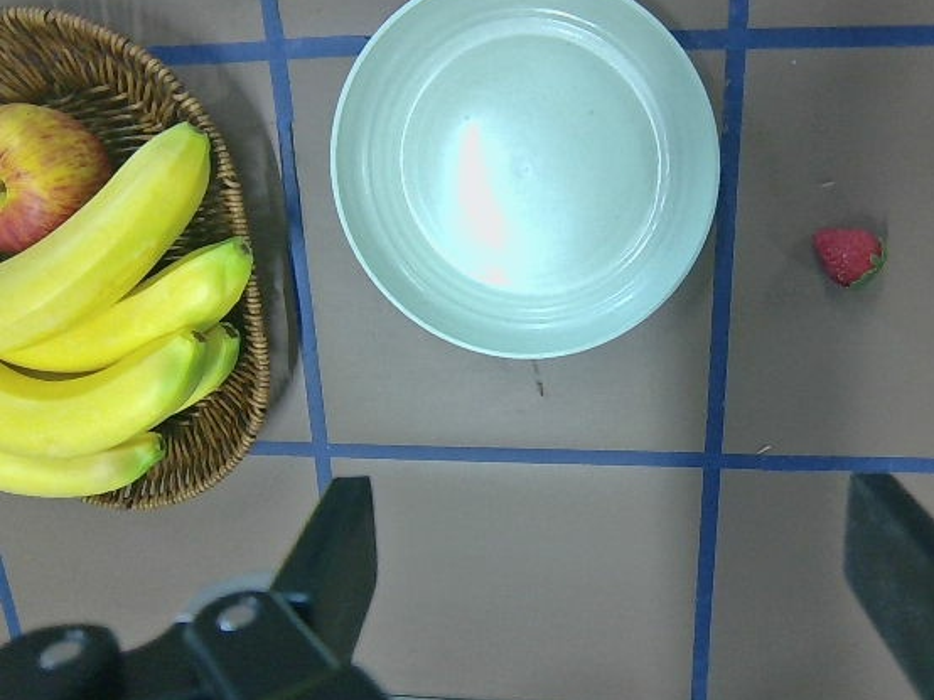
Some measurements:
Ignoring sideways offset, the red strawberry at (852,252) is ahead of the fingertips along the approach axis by 9.8 inches.
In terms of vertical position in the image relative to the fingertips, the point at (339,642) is further down.
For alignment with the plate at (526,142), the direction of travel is left.
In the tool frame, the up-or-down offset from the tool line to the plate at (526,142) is 2.6 inches up.
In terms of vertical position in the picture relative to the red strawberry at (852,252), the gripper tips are further down.
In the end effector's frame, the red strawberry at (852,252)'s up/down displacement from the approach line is 0.5 inches up.
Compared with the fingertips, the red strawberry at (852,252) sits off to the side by 5.3 inches right.
